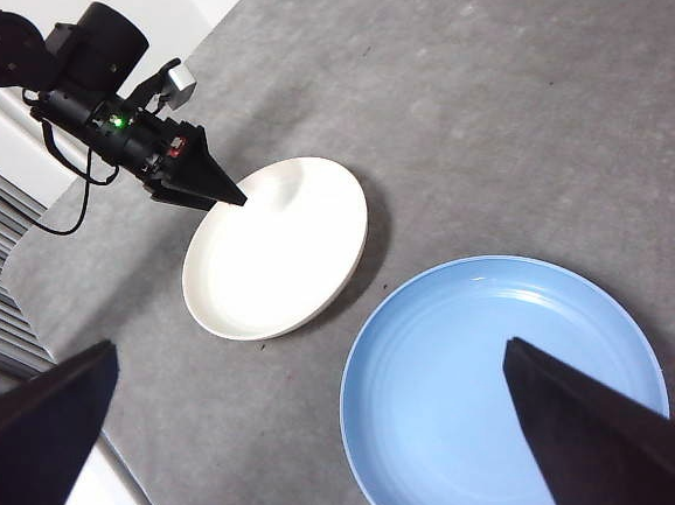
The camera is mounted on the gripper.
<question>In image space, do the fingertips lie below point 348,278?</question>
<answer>yes</answer>
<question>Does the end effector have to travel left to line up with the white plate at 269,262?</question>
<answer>yes</answer>
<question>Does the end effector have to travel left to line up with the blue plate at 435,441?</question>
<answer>no</answer>
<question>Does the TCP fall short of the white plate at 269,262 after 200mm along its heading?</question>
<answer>yes</answer>
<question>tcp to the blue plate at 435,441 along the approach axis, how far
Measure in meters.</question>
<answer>around 0.172m</answer>
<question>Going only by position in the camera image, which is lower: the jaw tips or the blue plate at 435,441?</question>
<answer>the blue plate at 435,441</answer>
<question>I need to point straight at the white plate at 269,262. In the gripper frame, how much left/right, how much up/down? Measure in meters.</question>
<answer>0.040m left, then 0.143m down</answer>
